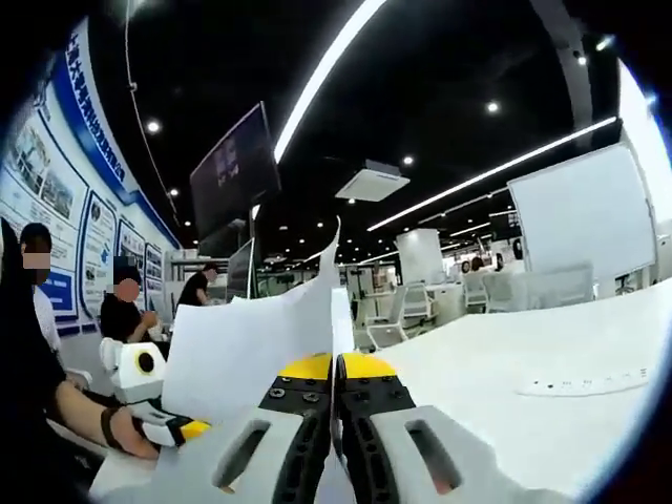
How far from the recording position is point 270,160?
616 millimetres

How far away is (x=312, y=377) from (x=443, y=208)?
5321 mm

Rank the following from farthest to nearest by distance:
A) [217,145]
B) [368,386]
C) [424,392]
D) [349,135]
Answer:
[349,135], [217,145], [424,392], [368,386]

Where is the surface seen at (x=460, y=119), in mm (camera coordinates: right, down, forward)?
(1656, -1819, 2207)

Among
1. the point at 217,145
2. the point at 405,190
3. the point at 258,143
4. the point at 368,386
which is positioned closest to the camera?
the point at 368,386

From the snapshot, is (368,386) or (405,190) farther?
(405,190)

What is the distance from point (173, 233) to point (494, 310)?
224.02 inches

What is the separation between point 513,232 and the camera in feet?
7.004

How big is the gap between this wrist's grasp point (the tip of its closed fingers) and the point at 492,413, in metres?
0.274

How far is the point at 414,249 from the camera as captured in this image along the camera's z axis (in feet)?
15.287

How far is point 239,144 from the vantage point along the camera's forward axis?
0.670 meters

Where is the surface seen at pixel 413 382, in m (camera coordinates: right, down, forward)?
(0.156, 0.261, 0.379)

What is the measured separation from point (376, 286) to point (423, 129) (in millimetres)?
3251

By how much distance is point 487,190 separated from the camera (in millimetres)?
3941

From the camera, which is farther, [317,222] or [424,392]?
[317,222]

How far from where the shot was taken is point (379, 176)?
3.153 metres

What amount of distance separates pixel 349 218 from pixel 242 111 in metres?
3.444

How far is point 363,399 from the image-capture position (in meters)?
0.069

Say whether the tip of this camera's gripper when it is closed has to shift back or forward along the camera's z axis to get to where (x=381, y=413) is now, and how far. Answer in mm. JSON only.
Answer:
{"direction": "back", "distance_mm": 68}

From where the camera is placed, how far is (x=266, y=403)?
65 millimetres

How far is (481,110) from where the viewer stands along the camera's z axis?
1.963m

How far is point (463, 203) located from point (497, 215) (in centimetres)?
252.6

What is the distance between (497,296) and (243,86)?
3.283 meters

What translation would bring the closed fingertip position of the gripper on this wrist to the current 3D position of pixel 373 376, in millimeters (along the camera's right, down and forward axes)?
(5, -3, -43)

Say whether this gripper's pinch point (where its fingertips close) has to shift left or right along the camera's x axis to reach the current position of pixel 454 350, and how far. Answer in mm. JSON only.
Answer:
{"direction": "right", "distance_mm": 311}

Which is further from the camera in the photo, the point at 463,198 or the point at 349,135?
the point at 463,198

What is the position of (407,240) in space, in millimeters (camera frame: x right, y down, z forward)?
(1589, -313, 4759)
